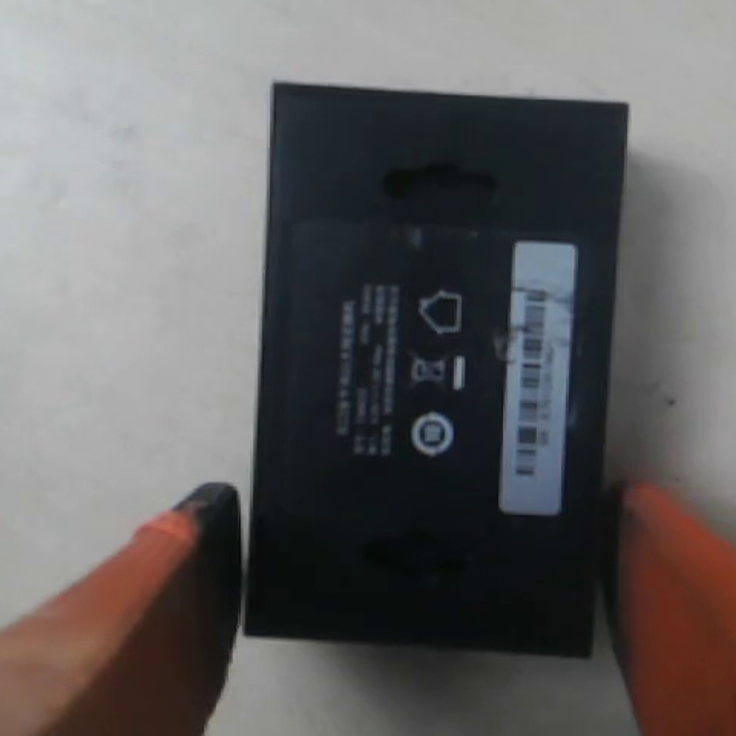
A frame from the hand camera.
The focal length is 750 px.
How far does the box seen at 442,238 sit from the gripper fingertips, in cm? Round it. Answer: Estimated at 5 centimetres.
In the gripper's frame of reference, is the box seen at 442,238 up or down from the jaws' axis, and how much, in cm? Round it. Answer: Go 5 centimetres up.
